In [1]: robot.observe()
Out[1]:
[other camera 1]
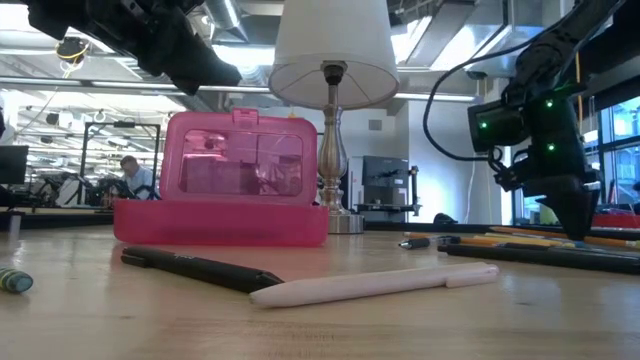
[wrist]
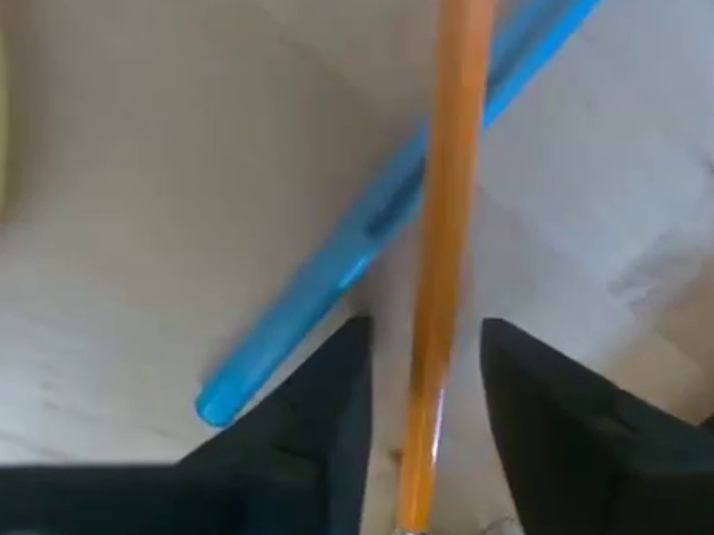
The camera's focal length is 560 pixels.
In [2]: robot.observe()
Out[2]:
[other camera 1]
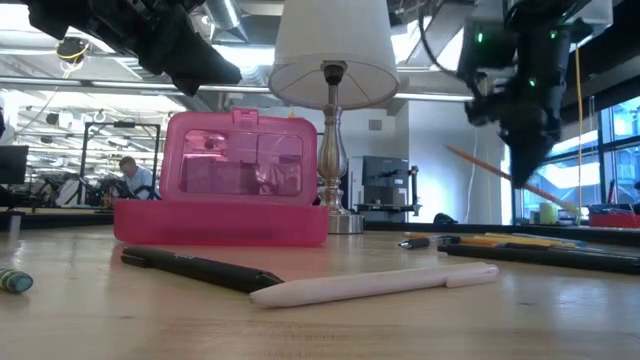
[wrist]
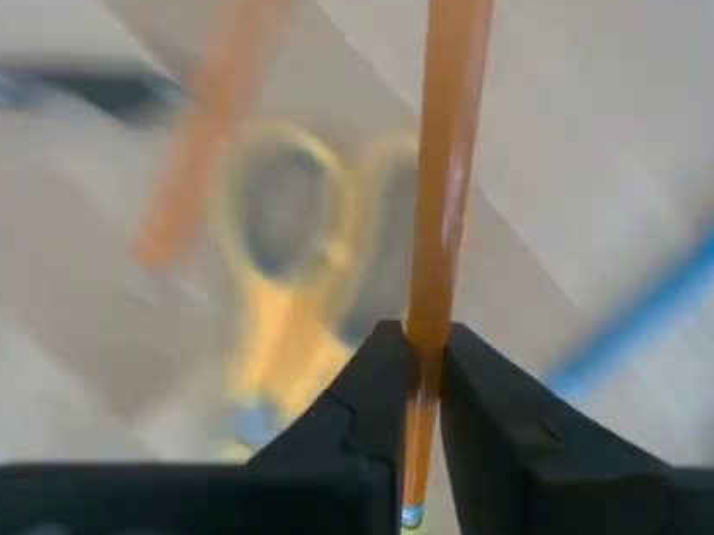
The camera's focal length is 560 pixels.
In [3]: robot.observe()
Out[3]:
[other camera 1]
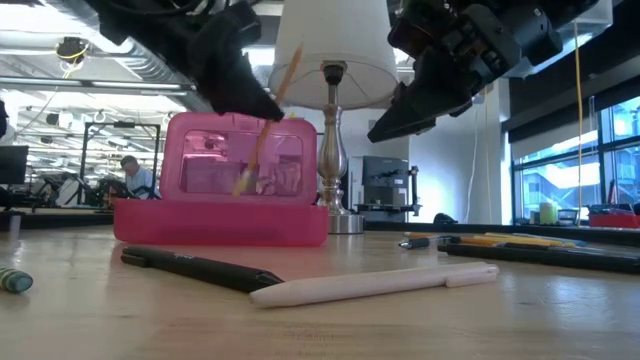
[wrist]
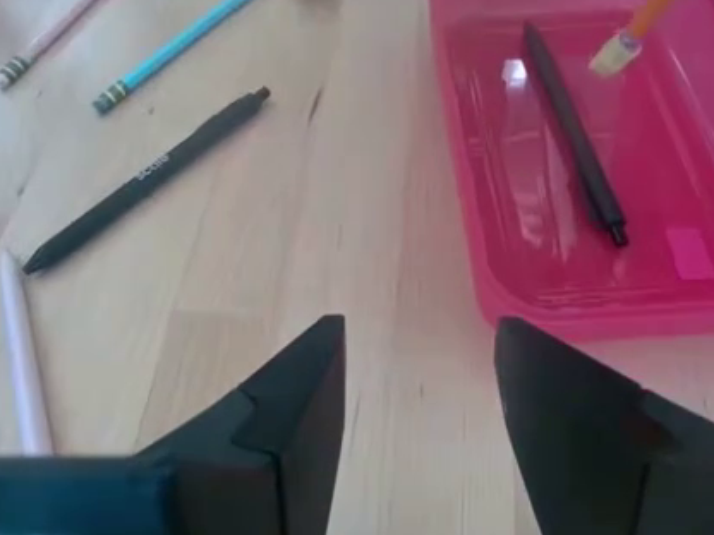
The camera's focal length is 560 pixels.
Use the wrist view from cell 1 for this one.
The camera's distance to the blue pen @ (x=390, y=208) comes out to 0.096 m.
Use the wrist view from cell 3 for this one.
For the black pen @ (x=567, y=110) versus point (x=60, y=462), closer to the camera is point (x=60, y=462).
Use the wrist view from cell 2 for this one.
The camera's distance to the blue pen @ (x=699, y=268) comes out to 0.180 m.
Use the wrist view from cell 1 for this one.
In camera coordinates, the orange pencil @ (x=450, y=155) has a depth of 0.088 m.
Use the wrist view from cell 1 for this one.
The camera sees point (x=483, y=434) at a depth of 0.124 m.
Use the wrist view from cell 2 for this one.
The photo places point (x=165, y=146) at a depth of 0.157 m.
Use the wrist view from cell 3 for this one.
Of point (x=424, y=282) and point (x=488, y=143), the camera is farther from point (x=488, y=143).
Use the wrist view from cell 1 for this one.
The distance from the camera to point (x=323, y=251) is 0.098 m.
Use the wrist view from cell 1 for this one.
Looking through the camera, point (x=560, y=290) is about 0.109 m away.
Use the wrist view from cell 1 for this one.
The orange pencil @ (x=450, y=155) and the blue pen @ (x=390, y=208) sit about 0.014 m from each other.
